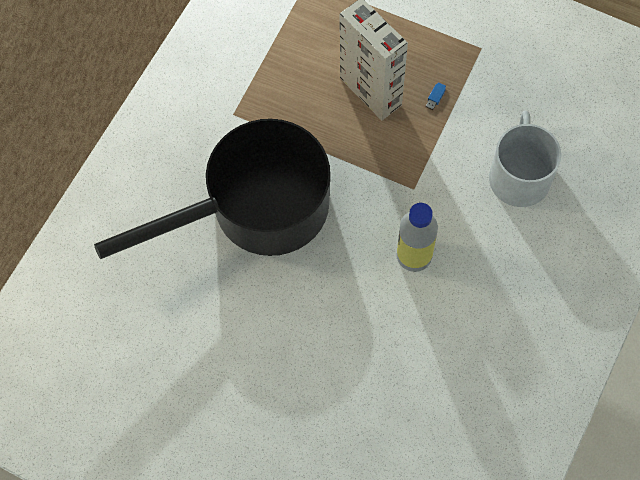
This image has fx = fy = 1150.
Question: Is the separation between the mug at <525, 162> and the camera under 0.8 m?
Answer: no

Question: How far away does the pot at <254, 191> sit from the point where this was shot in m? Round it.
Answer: 1.7 m

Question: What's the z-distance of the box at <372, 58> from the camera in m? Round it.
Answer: 1.6 m

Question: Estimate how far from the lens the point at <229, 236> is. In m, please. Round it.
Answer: 1.6 m

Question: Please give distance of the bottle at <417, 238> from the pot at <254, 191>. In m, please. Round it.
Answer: 0.3 m

